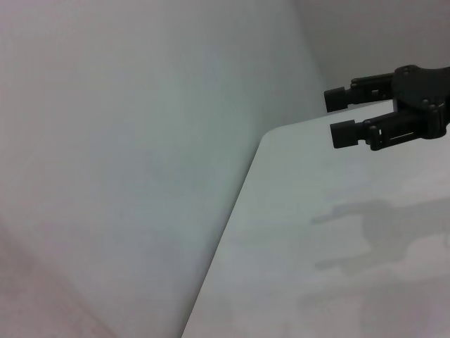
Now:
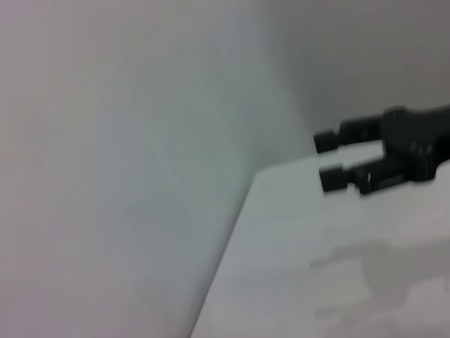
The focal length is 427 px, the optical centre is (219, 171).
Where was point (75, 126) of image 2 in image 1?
[97, 63]
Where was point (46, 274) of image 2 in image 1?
[72, 208]
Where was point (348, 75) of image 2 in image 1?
[360, 34]
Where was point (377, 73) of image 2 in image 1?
[389, 33]
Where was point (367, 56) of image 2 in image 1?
[381, 15]
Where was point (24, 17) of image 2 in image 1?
out of view
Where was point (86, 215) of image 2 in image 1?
[108, 154]
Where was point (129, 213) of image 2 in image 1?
[148, 156]
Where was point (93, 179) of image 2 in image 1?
[115, 119]
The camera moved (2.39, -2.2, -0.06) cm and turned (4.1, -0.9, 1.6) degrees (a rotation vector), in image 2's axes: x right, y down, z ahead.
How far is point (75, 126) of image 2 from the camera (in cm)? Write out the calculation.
In image 1: (97, 63)
Lens distortion: small
Without the rotation = (97, 63) rotated by (-4.1, 0.9, -1.6) degrees = (104, 99)
Shift in x = 104 − 75 = 29 px
Pixels from centre = 104 − 219 = -115 px
Depth = (focal length × move right − pixels from centre × move ahead) / shift = (427 × 2.39 − (-115) × (-0.06)) / 29 = (1020.53 − 6.9) / 29 = 1013.63 / 29 = 35.0 cm
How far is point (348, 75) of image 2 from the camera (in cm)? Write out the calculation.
In image 1: (360, 34)
Lens distortion: small
Without the rotation = (360, 34) rotated by (-4.1, 0.9, -1.6) degrees = (361, 63)
Shift in x = 361 − 348 = 13 px
Pixels from centre = 361 − 219 = 142 px
Depth = (focal length × move right − pixels from centre × move ahead) / shift = (427 × 2.39 − 142 × (-0.06)) / 13 = (1020.53 − (-8.52)) / 13 = 1029.05 / 13 = 79.2 cm
